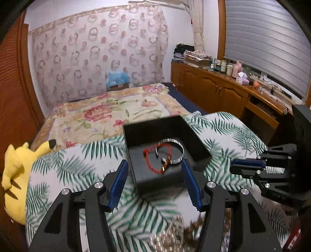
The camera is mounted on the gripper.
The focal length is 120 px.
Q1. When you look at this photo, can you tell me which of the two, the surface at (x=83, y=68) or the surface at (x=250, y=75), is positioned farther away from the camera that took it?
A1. the surface at (x=83, y=68)

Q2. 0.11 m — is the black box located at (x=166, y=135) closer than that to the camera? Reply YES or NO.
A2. NO

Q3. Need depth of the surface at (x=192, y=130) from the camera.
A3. approximately 0.22 m

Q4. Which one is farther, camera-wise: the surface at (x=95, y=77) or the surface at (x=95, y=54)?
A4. the surface at (x=95, y=77)

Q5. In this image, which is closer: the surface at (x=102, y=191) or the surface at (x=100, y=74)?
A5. the surface at (x=102, y=191)

